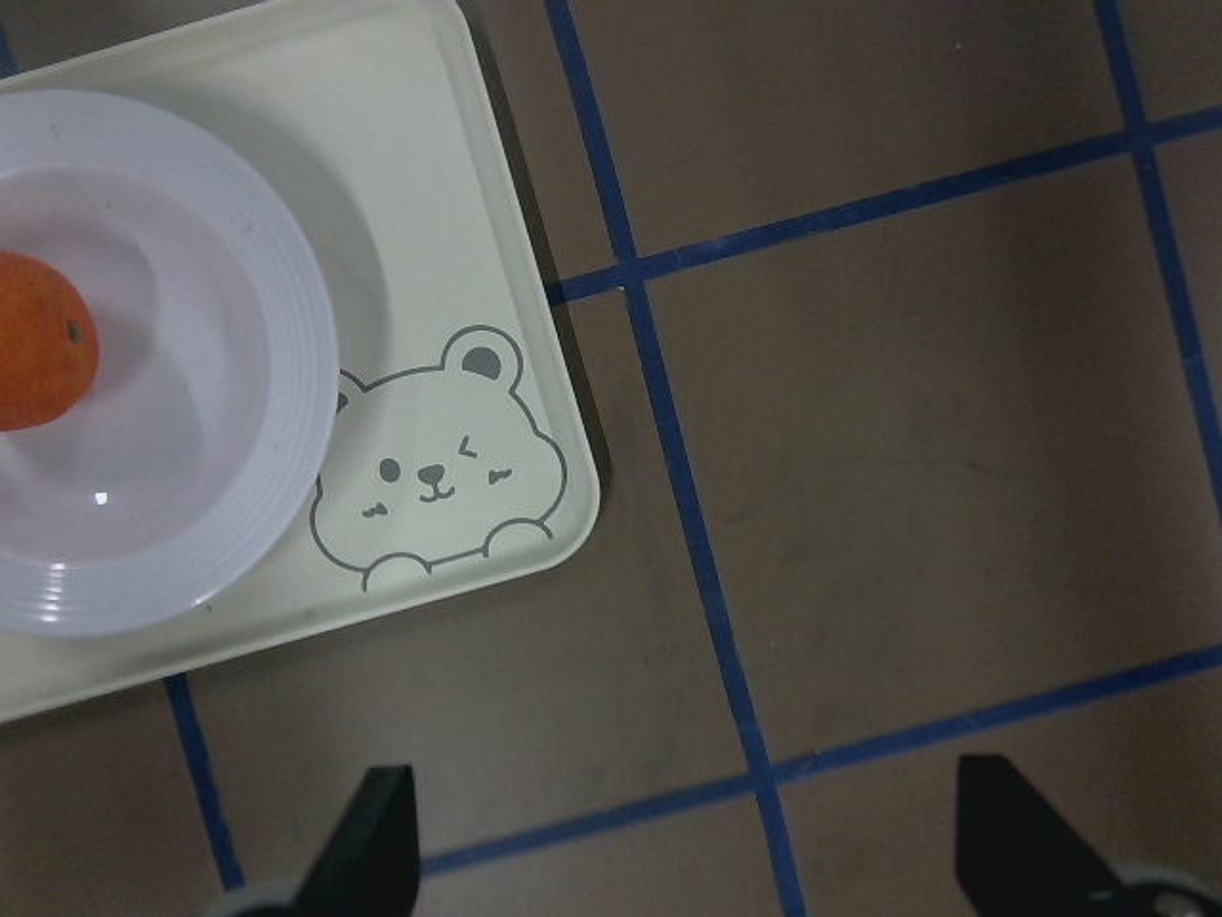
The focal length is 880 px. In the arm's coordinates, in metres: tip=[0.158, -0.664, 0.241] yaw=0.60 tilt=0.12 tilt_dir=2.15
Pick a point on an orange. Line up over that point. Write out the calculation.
Orange: pixel (48, 335)
Spot straight below the gripper: (643, 601)
Error right in the image ≈ -0.232 m
Error up in the image ≈ 0.115 m
Image right, in the arm's axes = (cos(yaw), sin(yaw)) = (cos(0.60), sin(0.60)) = (0.825, 0.565)
Image up, in the arm's axes = (-sin(yaw), cos(yaw)) = (-0.565, 0.825)
Move = error right · image right + error up · image up = -0.232 · (0.825, 0.565) + 0.115 · (-0.565, 0.825) = (-0.256, -0.036) m
Goal = tip + move = (0.158, -0.664) + (-0.256, -0.036) = (-0.098, -0.700) m
Distance to move = √((-0.256)² + (-0.036)²) = 0.259 m
Lined up before moving (within 0.02 m)? 0.259 ≥ 0.02, so no
